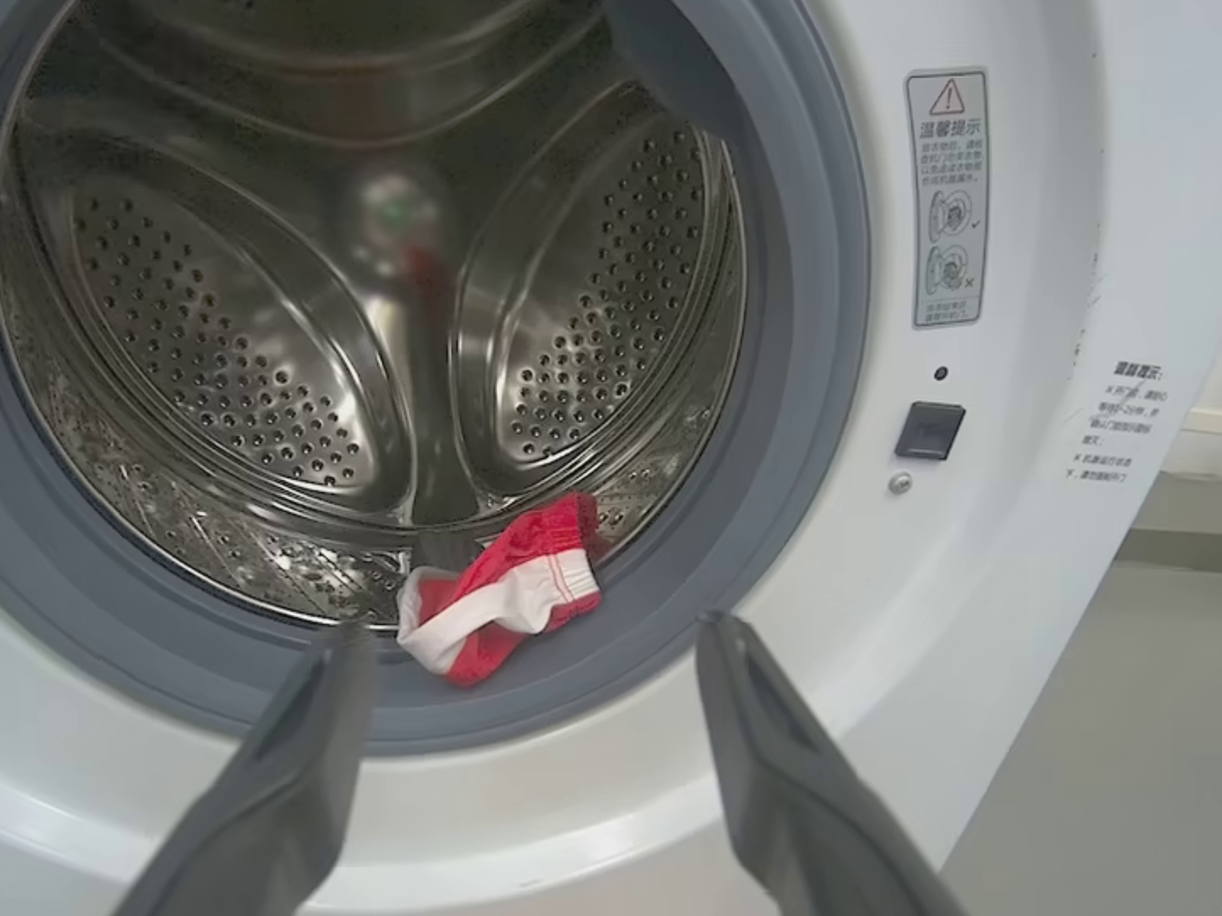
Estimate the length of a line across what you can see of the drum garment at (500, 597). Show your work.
Actual size ≈ 9.8 cm
Edge pixels: (403, 646), (589, 553)
Size in pixels = sqrt((589 - 403)^2 + (646 - 553)^2) = 208 px
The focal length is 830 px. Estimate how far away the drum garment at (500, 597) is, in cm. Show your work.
Distance = focal length * actual size / size in pixels = 830 * 9.8 / 208 = 39.1 cm
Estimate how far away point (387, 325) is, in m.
0.636
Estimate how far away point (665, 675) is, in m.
0.381
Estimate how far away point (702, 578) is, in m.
0.353
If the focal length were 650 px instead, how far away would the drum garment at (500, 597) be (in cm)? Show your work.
Distance = focal length * actual size / size in pixels = 650 * 9.8 / 208 = 30.6 cm
